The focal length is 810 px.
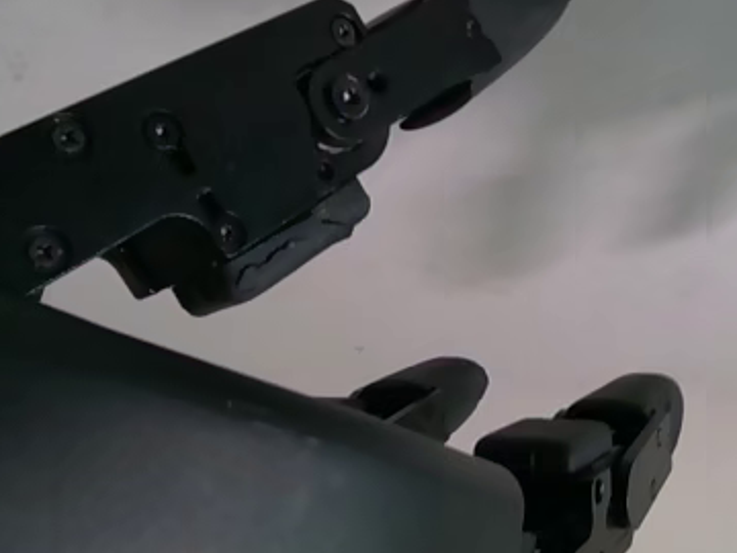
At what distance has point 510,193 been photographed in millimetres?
389

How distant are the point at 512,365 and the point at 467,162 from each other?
0.285m

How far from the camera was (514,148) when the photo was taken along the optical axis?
35.3 cm

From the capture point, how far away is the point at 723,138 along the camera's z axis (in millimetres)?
334

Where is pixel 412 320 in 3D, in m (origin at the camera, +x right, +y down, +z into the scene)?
(0.031, 0.030, 0.544)

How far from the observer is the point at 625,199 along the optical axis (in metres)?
0.385

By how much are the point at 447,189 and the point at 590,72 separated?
0.341 ft

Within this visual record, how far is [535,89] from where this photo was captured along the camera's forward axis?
0.315 m

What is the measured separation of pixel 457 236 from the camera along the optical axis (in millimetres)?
433

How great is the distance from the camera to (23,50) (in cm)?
32.1

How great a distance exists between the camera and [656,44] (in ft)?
0.937

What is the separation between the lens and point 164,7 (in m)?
0.292

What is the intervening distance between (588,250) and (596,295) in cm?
6.3

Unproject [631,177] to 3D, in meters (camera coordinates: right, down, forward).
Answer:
(0.124, -0.047, 0.367)

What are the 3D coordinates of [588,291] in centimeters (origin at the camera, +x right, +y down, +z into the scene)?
(13.5, 0.9, 48.4)
